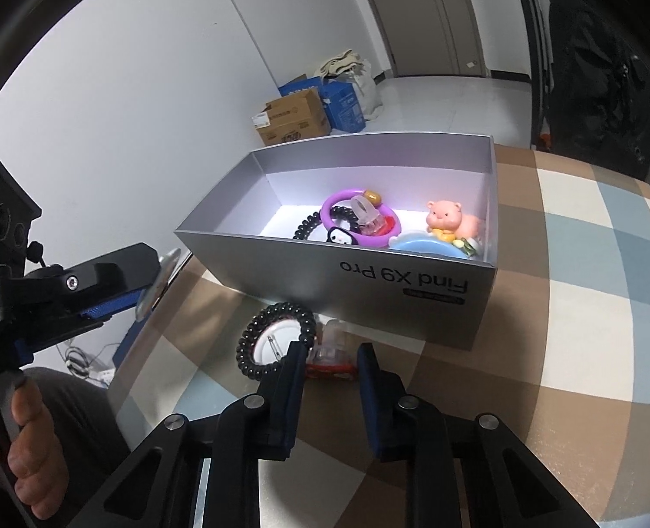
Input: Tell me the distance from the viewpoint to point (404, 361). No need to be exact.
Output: 119 millimeters
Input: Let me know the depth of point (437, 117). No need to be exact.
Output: 1173 millimeters
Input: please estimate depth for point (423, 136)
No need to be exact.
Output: 135 millimeters
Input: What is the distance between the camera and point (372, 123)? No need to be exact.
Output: 1324 millimeters
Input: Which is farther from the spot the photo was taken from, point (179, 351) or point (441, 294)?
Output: point (179, 351)
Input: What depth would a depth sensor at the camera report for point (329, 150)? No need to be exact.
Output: 174 millimeters
